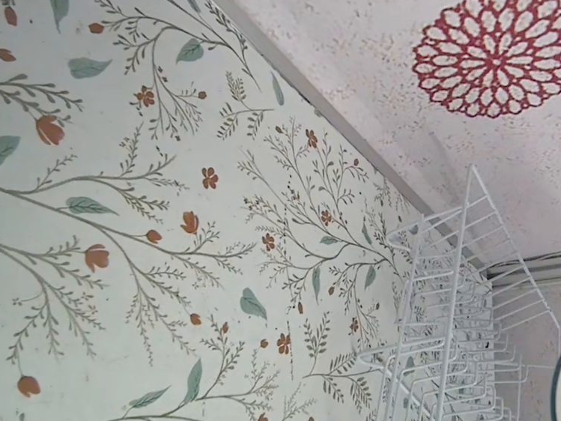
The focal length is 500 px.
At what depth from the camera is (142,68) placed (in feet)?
1.233

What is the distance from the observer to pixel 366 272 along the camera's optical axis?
1.769 ft

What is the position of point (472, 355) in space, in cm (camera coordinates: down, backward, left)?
(20.0, -70.4, -28.4)

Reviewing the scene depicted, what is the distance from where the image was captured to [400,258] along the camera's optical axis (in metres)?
0.602

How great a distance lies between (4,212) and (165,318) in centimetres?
11.2

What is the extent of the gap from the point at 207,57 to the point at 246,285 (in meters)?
0.177

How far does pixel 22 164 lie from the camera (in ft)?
1.000

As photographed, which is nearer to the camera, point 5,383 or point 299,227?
point 5,383

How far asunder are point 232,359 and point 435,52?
347 mm

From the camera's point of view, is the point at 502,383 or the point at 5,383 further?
the point at 502,383

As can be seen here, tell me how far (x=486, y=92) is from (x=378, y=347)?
29.1cm

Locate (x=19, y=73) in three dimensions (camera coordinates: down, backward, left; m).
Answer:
(-0.073, -0.314, 0.144)

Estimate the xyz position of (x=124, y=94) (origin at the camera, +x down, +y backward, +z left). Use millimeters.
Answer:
(-73, -361, 101)

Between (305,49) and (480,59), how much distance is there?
7.24 inches

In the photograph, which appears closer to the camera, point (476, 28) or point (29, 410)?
point (29, 410)

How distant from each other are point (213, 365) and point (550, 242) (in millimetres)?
653

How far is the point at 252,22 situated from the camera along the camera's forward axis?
1.629ft

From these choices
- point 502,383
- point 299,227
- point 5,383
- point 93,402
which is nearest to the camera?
point 5,383

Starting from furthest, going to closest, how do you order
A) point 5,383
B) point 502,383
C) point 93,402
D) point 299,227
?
point 502,383
point 299,227
point 93,402
point 5,383

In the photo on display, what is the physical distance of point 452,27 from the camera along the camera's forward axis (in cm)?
47.8

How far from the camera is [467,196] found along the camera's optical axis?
703 mm

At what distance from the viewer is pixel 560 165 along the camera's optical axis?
62.0 centimetres

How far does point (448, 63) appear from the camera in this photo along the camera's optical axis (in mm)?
518
